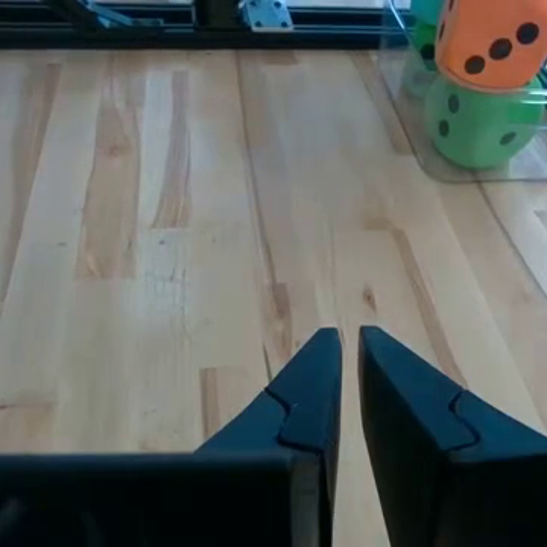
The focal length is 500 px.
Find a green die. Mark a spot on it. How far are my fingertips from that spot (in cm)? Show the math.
Where the fingertips would meet: pixel (358, 357), depth ≈ 10.9 cm
Green die: pixel (482, 123), depth ≈ 44.1 cm
Forward = object depth − fingertip depth = 44.1 − 10.9 = 33.2 cm
Right of the fingertips ≈ 14.3 cm
Down from the fingertips ≈ -15.2 cm
Total distance = √(forward² + right² + down²) = √(33.2² + 14.3² + (-15.2)²) = 39.2 cm
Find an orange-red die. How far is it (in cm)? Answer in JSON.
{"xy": [499, 32], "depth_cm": 38.3}
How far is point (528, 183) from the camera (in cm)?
48.4
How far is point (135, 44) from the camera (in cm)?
55.8
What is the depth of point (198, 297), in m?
0.362
